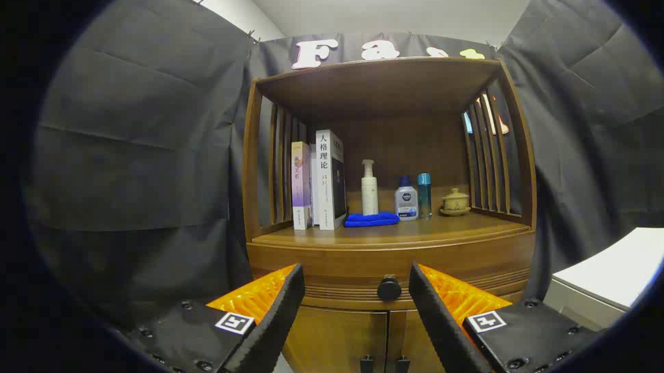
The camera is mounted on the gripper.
farther object (the drawer at (390, 264) | the point at (316, 55)) = the point at (316, 55)
the point at (487, 231) camera depth = 329 mm
the drawer at (390, 264) distance from the point at (382, 290) = 55 mm
Euclidean distance the point at (325, 63) to the point at (359, 41) = 321 mm
further back: the point at (332, 123) or the point at (325, 63) = the point at (325, 63)
est. distance the point at (439, 127) to the point at (316, 55) = 943 mm
depth to the point at (359, 41) = 1130 mm
